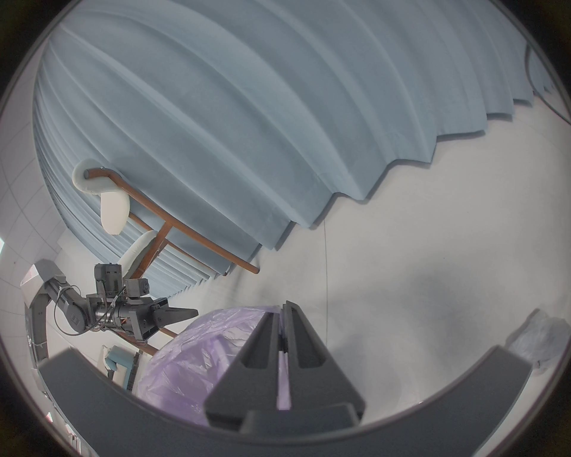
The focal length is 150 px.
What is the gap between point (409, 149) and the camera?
0.295m

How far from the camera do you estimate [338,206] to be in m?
0.475

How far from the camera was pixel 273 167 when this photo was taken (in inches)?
14.89

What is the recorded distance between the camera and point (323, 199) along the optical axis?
1.524 feet

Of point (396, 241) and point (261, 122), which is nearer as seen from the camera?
point (396, 241)

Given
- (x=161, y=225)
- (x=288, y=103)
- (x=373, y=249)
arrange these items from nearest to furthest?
(x=288, y=103)
(x=373, y=249)
(x=161, y=225)

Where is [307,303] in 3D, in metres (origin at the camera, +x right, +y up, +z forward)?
(0.056, -0.181, 0.350)

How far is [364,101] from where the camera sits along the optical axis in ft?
0.869

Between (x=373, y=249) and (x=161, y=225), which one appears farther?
(x=161, y=225)

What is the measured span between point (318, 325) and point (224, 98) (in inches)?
22.25

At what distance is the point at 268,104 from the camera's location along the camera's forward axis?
295mm

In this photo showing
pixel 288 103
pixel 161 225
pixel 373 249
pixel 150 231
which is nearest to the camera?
pixel 288 103

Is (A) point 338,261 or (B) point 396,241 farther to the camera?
(A) point 338,261

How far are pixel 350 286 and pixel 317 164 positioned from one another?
321 millimetres

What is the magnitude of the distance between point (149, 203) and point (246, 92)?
1.449 feet

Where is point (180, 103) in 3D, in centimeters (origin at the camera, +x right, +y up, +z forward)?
(-24.1, 29.1, 24.8)

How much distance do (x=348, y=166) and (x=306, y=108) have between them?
0.157m

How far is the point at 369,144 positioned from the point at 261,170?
0.281 m

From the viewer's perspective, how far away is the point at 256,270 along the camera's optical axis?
1.964 ft

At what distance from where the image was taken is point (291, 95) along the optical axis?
23.0 centimetres

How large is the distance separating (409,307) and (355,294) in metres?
0.110

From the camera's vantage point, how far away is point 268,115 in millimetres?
329

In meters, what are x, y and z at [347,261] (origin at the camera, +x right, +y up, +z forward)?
(0.146, -0.076, 0.339)
